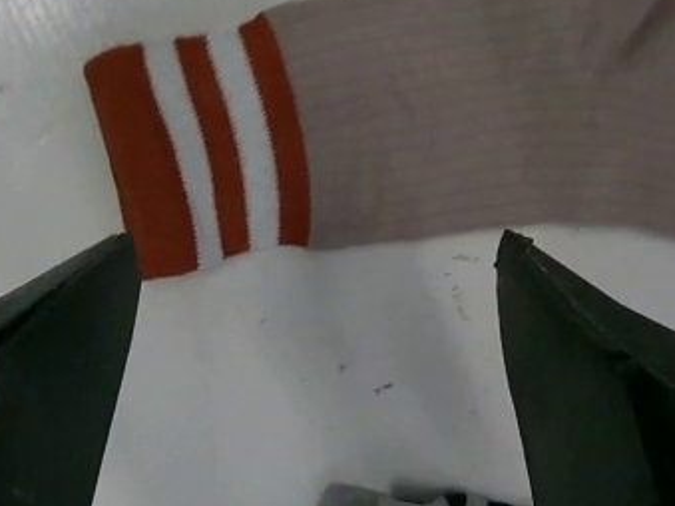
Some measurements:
Does nudging the red-striped cuff toward the right edge of the picture mean closing in on the taupe sock at (588, 80) sideways? Answer: Yes
From the middle of the image, which direction, left or right, should a sideways sweep go so that it reaches the border having never met the red-striped cuff? Answer: Right
